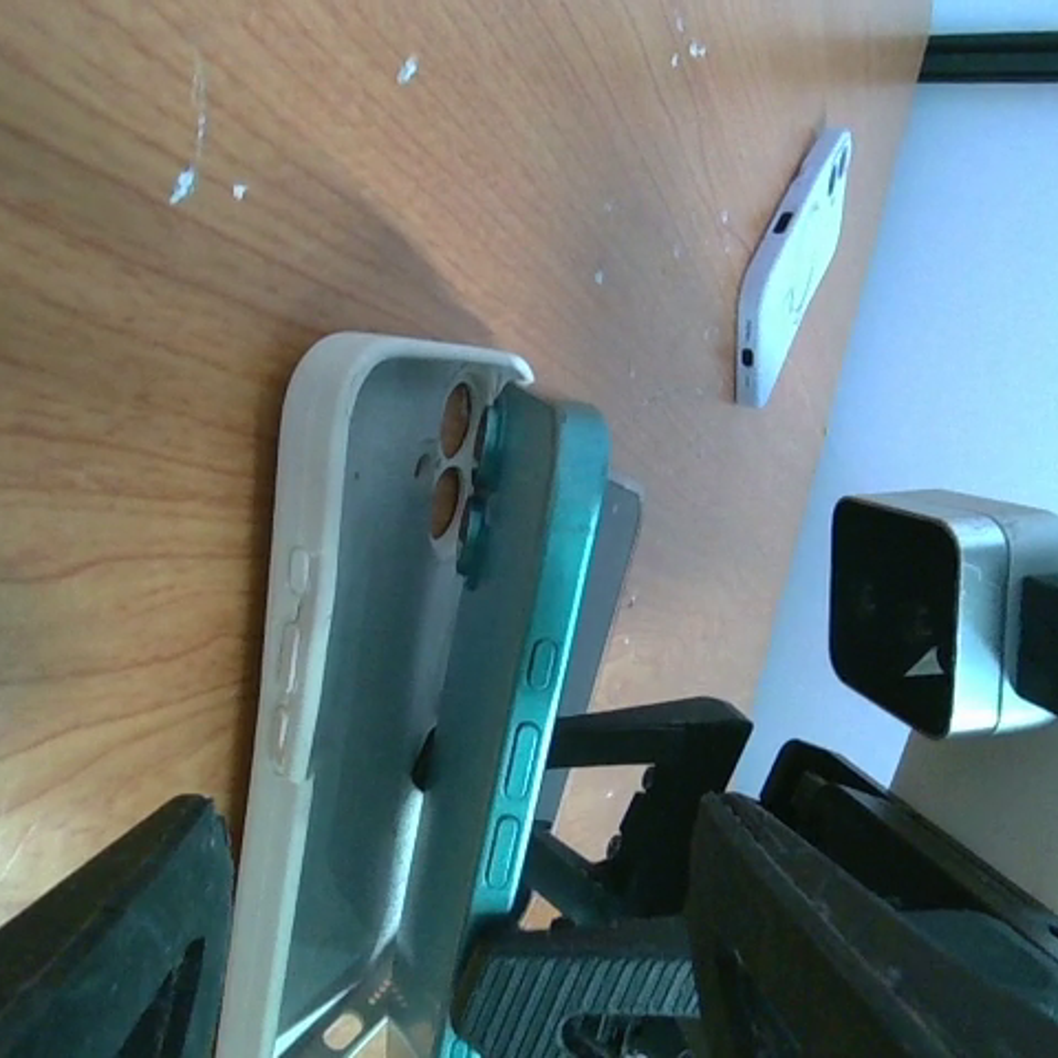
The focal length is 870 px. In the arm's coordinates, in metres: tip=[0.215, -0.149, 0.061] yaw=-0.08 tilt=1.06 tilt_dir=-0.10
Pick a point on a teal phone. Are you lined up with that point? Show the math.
Teal phone: pixel (532, 662)
Where the gripper would land, going straight down: (117, 700)
Offset right in the image ≈ 0.026 m
Offset up in the image ≈ 0.008 m
Image right, in the arm's axes = (cos(yaw), sin(yaw)) = (cos(-0.08), sin(-0.08)) = (0.997, -0.080)
Image up, in the arm's axes = (-sin(yaw), cos(yaw)) = (0.080, 0.997)
Move = offset right × image right + offset up × image up = 0.026 × (0.997, -0.080) + 0.008 × (0.080, 0.997) = (0.027, 0.006) m
Target = tip + move = (0.215, -0.149) + (0.027, 0.006) = (0.242, -0.143) m
Length of the move = √(0.027² + 0.006²) = 0.028 m
Lined up (within 0.02 m)? 0.028 ≥ 0.02, so no
